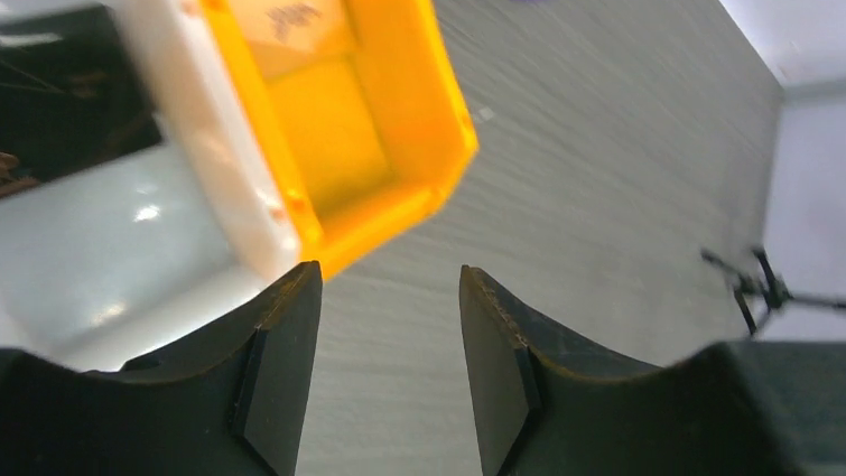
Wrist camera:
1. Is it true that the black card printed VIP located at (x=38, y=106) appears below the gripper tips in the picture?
No.
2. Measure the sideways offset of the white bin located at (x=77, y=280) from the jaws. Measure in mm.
Left: 151 mm.
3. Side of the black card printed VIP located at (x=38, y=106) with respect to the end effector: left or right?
Left.
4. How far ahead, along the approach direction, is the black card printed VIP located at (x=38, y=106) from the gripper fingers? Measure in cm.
~8.3 cm.
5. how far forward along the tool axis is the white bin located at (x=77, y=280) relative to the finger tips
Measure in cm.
~4.1 cm.
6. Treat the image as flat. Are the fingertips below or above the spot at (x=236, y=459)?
Above.
